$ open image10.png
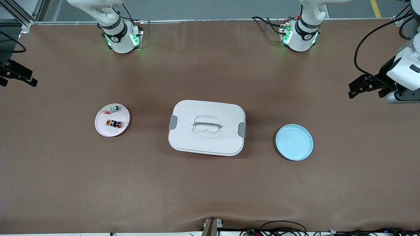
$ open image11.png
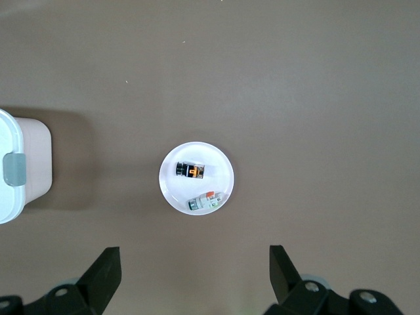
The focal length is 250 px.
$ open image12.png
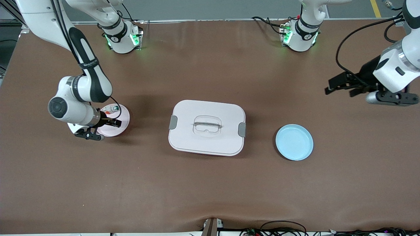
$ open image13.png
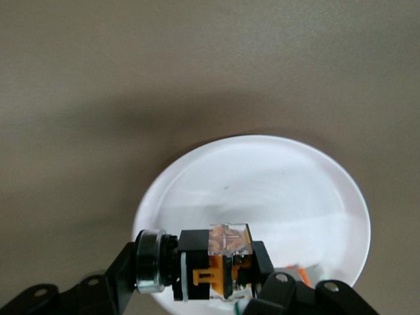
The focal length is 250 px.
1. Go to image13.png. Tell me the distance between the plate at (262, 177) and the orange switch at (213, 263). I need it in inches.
Approximately 3.4in.
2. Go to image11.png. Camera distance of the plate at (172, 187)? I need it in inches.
I'd estimate 25.4in.
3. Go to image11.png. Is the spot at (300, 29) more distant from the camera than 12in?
yes
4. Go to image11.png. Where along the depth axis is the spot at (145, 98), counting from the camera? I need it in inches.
That's 24.5in.
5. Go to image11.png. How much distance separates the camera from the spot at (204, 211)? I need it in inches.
It's roughly 25.0in from the lens.
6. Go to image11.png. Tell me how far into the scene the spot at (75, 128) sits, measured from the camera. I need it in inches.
25.1in.
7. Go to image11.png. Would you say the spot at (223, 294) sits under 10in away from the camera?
no
